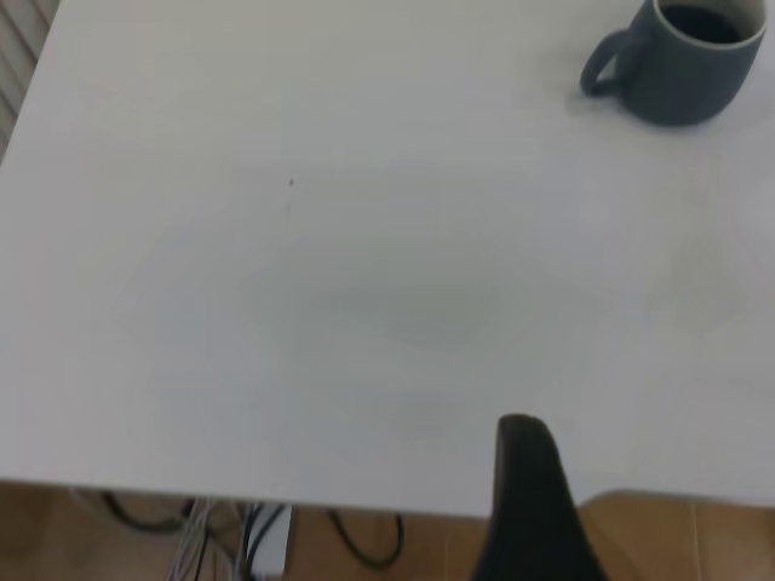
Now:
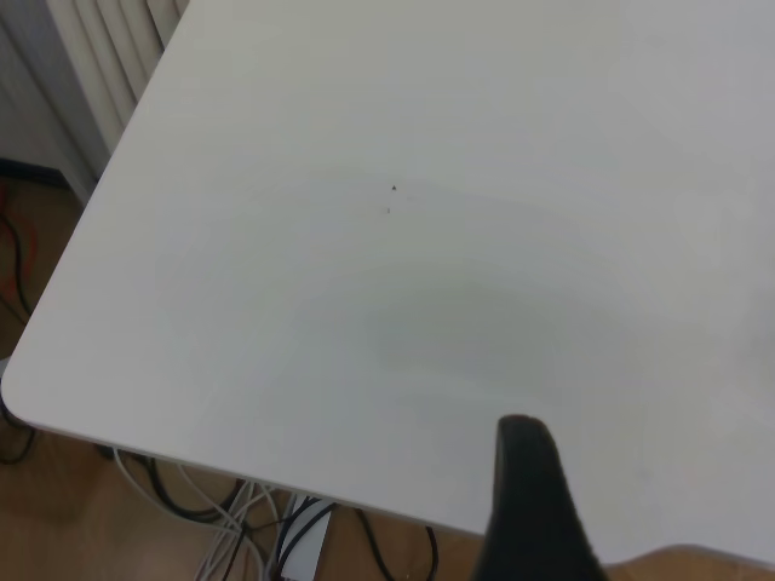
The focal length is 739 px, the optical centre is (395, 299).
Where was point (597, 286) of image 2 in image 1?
[507, 252]
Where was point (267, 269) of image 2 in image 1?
[176, 279]
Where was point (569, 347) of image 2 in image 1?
[488, 316]
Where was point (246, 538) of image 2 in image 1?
[210, 541]
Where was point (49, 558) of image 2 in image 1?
out of view
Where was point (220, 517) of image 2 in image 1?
[181, 526]
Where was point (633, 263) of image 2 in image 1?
[539, 225]
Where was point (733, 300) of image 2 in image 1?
[637, 249]
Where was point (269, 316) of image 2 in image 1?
[185, 327]
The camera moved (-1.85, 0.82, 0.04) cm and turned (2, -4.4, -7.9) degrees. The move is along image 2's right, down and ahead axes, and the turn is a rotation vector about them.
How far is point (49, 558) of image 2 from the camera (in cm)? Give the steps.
Same point in image 1: out of view, so can't triangulate
Depth by eye ≈ 144.0 cm
